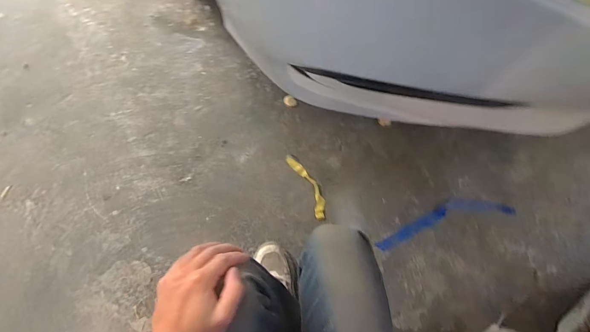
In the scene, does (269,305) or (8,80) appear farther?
(8,80)

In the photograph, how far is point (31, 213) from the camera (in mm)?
810

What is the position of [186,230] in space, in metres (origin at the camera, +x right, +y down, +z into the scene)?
(-0.273, 0.162, 0.809)

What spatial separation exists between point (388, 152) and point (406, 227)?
19.8cm

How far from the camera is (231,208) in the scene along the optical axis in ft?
2.693

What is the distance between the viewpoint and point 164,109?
0.847m

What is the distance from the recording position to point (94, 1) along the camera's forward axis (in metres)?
0.880

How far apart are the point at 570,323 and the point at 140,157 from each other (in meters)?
1.094

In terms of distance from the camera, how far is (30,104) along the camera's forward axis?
84.5 cm

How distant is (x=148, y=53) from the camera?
0.869 meters

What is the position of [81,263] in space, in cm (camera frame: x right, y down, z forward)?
(-52.8, 24.1, 79.0)

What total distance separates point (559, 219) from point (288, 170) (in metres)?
0.700

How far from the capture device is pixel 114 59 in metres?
0.866

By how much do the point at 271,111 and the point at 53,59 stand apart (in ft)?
1.967

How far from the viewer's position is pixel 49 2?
0.876 m

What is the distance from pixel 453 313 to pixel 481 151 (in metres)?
0.413

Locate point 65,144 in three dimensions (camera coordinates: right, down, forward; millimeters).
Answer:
(-598, -57, 835)

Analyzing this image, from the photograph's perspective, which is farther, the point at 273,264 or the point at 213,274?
the point at 273,264

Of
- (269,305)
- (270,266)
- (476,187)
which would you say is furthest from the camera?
(476,187)

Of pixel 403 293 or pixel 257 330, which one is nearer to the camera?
pixel 257 330

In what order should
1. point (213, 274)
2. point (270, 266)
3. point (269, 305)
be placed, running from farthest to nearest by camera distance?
1. point (270, 266)
2. point (269, 305)
3. point (213, 274)

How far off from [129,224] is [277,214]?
37.5 centimetres

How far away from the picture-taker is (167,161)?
83.3 cm
